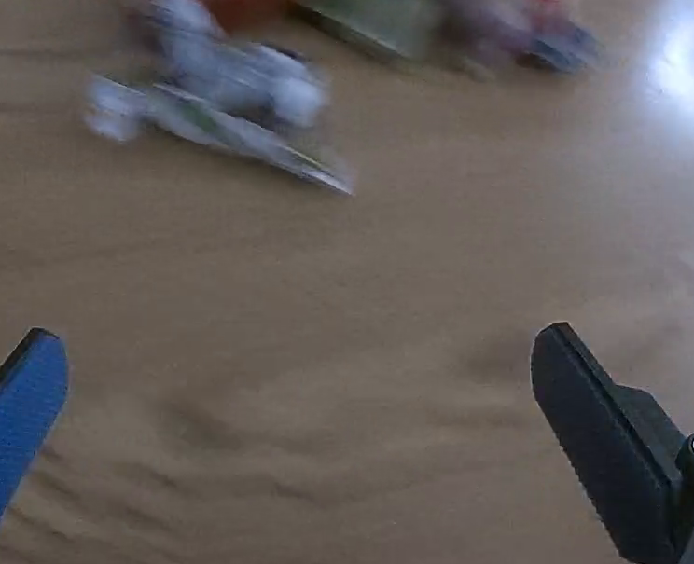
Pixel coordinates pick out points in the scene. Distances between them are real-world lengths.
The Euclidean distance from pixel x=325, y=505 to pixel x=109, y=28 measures twenty-five centimetres.
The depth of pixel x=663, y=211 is twenty-nine centimetres.
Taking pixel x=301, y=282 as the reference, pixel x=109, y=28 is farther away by four centimetres.
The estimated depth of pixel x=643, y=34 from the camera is thirty-eight centimetres.
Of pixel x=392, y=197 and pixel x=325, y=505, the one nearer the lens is pixel x=325, y=505.
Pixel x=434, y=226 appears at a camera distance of twenty-five centimetres.
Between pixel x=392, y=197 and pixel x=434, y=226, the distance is two centimetres.
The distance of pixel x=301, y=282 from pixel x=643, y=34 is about thirty-five centimetres.
